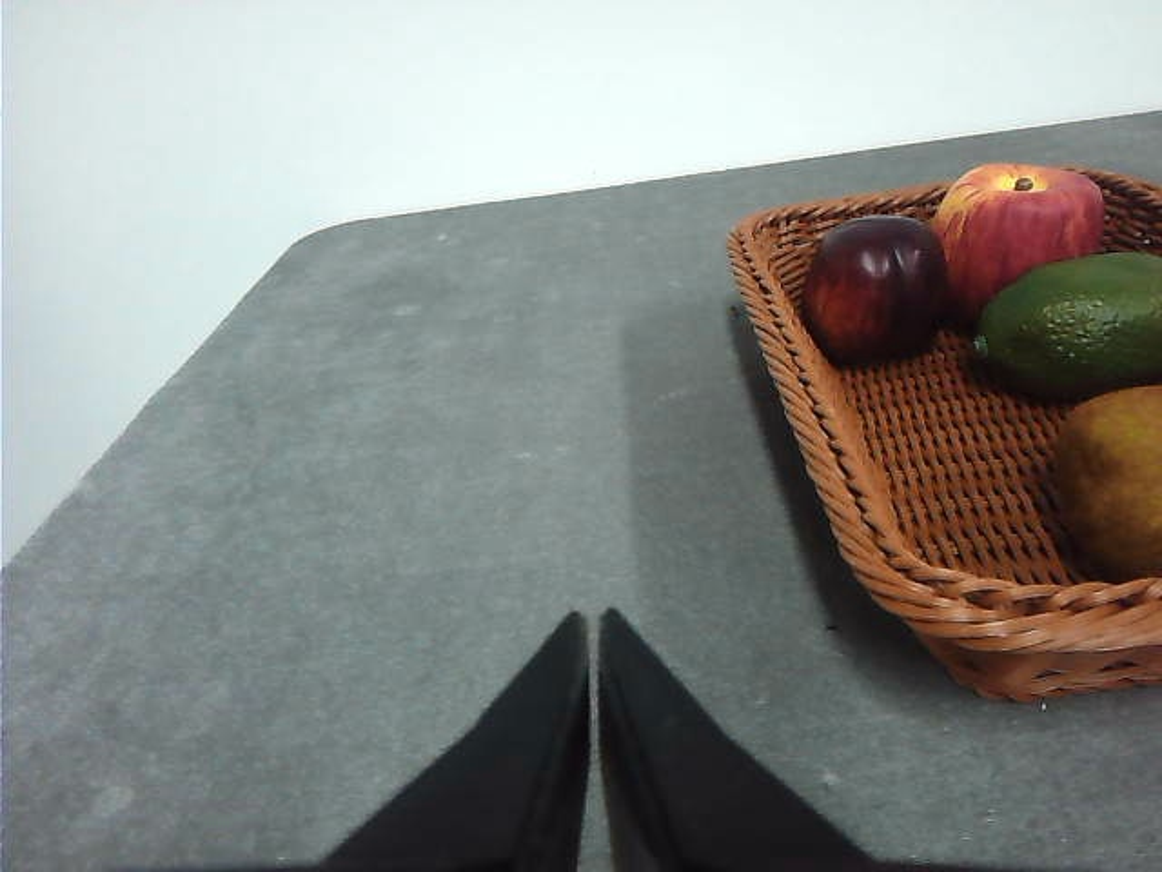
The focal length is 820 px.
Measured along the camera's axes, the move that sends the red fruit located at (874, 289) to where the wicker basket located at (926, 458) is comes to 0.009 m right, 0.070 m down and 0.033 m back.
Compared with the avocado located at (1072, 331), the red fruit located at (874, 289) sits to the left in the photo.
